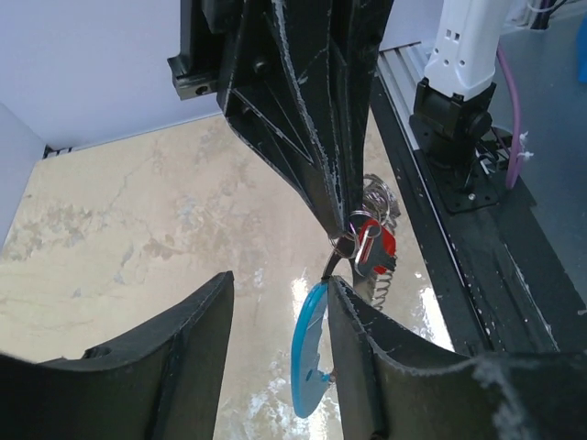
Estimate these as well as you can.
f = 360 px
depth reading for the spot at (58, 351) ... 50.9 centimeters
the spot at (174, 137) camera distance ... 70.7 centimeters
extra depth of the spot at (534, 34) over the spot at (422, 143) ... 8.7 centimeters
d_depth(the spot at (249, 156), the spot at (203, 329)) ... 53.8 centimeters
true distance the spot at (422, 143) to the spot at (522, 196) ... 16.2 centimeters
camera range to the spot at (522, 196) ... 48.6 centimeters
